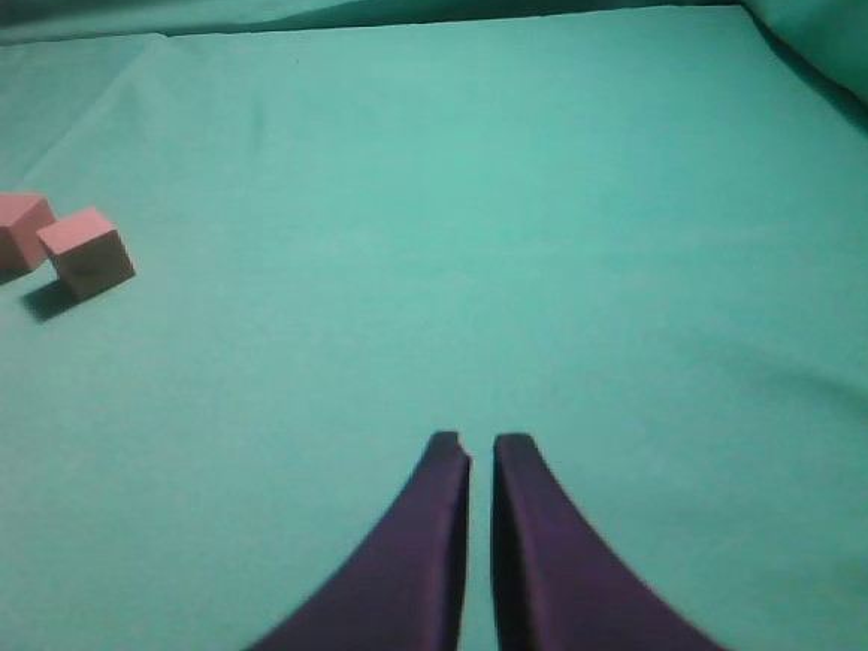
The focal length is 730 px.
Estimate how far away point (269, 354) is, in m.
0.322
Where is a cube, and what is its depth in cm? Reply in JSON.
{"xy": [87, 254], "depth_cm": 36.2}
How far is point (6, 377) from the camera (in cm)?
32.2
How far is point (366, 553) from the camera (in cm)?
8.1
